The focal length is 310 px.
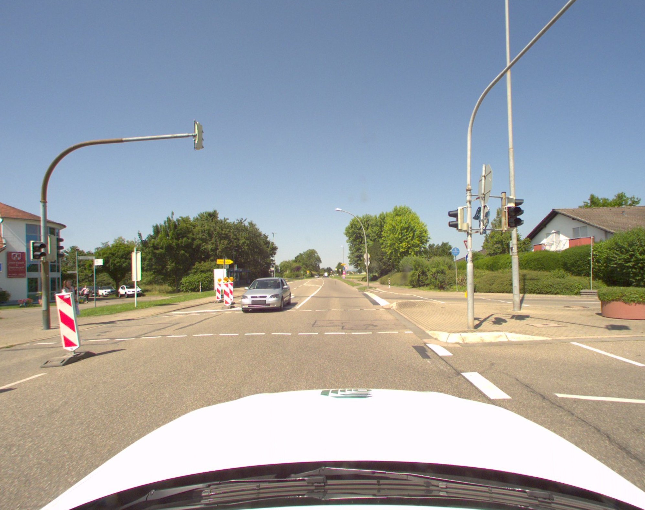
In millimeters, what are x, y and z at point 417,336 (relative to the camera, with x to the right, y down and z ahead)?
(2288, 1913, 7279)

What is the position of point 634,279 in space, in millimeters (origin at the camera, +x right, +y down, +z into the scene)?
(14992, 1146, 14044)

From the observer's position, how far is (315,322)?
9553 mm

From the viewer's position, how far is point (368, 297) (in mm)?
19168

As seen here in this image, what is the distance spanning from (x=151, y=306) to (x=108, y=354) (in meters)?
12.8

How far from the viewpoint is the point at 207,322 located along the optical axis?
10420 mm

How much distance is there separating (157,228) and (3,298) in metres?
15.1

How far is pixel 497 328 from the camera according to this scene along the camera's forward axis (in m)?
7.68

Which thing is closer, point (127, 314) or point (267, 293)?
point (267, 293)

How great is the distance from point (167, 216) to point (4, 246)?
1504 cm

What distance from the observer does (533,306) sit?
12028 millimetres

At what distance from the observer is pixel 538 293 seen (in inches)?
659

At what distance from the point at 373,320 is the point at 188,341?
5.37 m

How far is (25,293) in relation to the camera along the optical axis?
31697mm

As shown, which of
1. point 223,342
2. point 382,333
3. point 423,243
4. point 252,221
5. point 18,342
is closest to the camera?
point 223,342

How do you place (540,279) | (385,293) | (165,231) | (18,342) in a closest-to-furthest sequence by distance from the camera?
(18,342) < (540,279) < (385,293) < (165,231)

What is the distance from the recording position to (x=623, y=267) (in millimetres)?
14412

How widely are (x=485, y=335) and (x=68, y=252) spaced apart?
100253 millimetres

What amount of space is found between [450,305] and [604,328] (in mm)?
6015

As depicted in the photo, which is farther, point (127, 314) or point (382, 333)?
point (127, 314)

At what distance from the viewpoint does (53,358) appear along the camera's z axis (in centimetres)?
605

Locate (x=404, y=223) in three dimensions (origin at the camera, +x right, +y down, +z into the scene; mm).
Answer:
(13953, -5125, 52197)

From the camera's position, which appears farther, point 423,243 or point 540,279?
point 423,243
